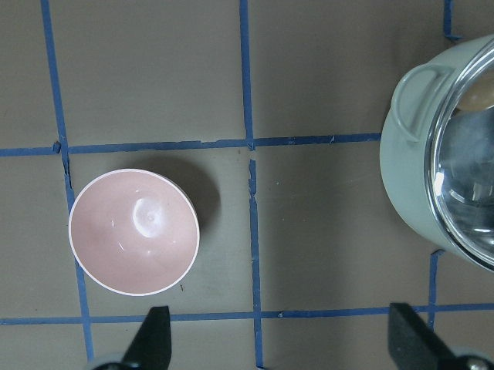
Measured sideways from the fingers, the position of the pink bowl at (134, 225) is 162 mm left.
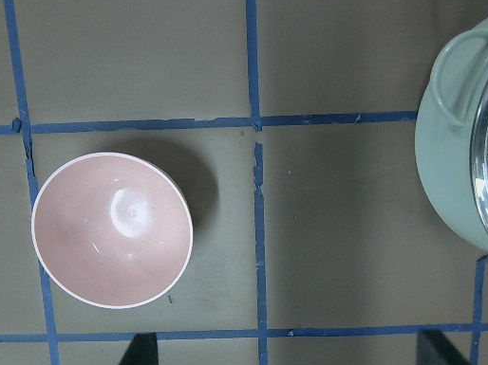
Measured sideways from the fingers, the position of the pink bowl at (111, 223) is 160 mm left.
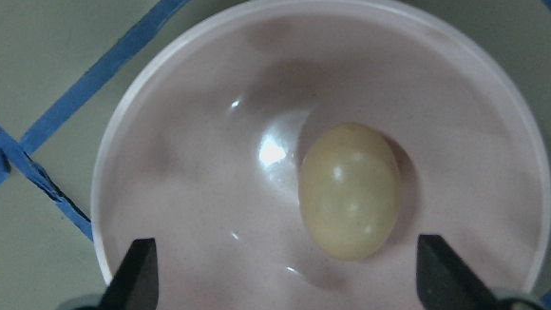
Measured sideways from the fingers, the position of the pink bowl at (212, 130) is 29 mm left.
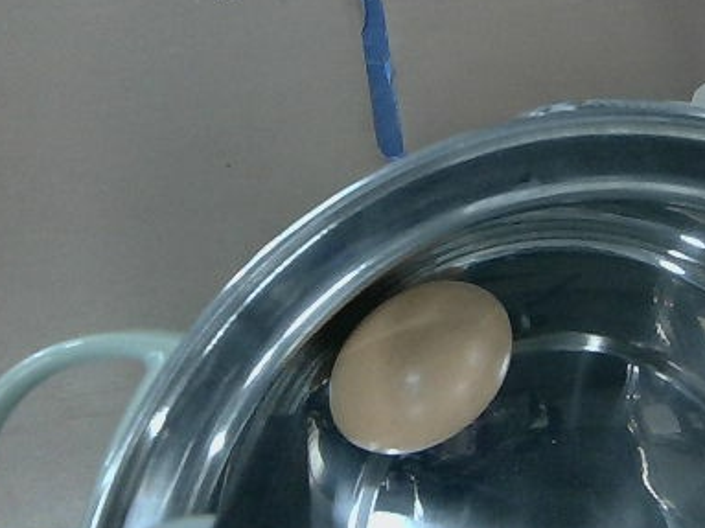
Measured sideways from the fingers, the position of the egg is 23 mm left.
